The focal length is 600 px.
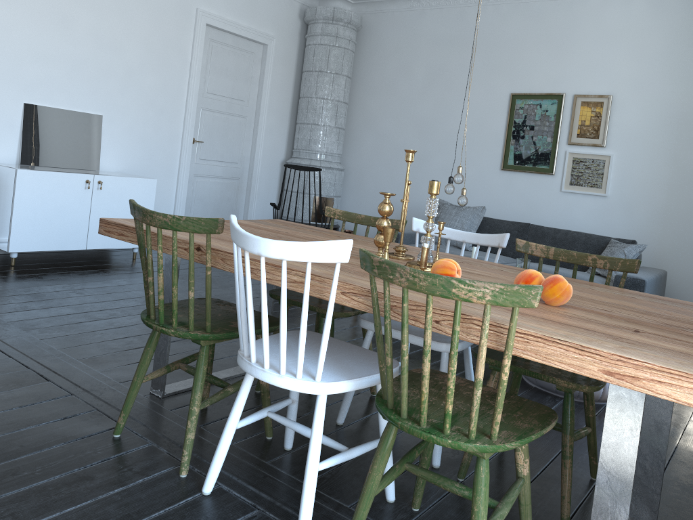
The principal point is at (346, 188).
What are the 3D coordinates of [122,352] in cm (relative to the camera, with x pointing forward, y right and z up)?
(291, -109, -80)

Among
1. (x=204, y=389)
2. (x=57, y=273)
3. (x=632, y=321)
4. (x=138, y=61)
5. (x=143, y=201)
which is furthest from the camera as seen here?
(x=138, y=61)

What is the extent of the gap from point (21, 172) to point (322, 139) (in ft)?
11.4

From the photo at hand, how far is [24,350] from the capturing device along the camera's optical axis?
2.77m

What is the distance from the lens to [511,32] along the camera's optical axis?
6310 mm

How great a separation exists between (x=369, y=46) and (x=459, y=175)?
359 cm

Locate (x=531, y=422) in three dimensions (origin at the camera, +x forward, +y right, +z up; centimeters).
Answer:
(150, 47, -59)

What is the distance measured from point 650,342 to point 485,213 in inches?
201

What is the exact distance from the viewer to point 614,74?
5.68 metres

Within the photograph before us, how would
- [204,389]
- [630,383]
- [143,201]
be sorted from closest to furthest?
1. [630,383]
2. [204,389]
3. [143,201]

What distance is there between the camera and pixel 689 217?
17.3 ft

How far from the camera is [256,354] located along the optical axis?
170cm

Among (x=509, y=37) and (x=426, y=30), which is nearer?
(x=509, y=37)

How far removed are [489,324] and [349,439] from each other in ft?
3.83

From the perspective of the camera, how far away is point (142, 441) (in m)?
2.06

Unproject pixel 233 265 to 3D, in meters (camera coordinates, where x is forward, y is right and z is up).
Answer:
(1.86, -0.35, -0.24)

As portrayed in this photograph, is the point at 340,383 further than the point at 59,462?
No

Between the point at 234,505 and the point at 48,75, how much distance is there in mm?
4323

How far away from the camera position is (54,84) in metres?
5.04

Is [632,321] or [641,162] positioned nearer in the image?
[632,321]

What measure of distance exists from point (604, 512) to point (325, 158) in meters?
5.85

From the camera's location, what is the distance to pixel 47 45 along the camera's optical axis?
16.2 feet

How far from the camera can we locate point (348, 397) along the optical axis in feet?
7.81
